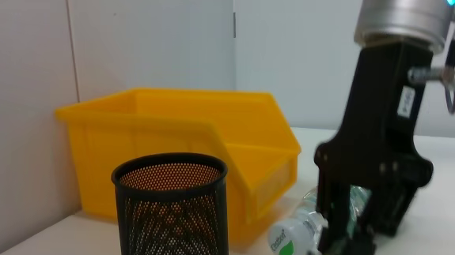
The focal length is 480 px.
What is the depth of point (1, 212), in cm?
46.5
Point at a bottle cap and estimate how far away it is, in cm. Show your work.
Position in the image: (290, 238)
Edges: (274, 253), (306, 226)
Size in the image = √((306 − 274)² + (253 − 226)²) = 42 px
Actual size ≈ 3.3 cm
Depth = focal length × actual size / size in the image = 480 × 3.3 / 42 = 37.7 cm
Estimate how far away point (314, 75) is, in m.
0.82
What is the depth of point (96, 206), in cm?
52.2
